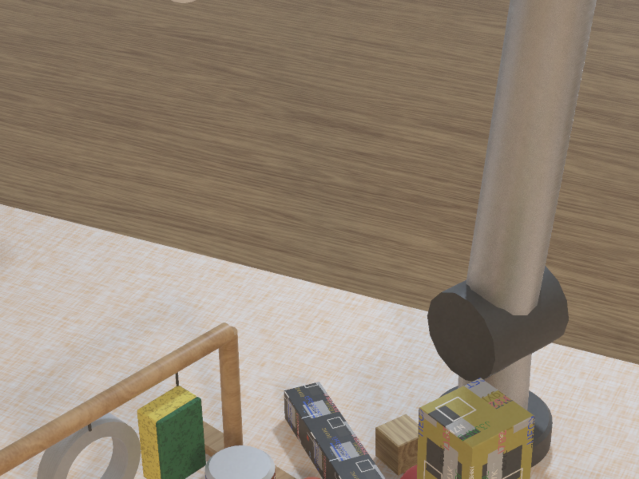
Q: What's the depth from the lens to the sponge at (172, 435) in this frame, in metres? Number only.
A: 1.47
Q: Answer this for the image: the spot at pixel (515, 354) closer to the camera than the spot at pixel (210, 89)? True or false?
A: true
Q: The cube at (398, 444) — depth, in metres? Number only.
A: 1.57
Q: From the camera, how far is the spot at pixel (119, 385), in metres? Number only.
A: 1.44
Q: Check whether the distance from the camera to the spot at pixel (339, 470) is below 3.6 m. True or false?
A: true
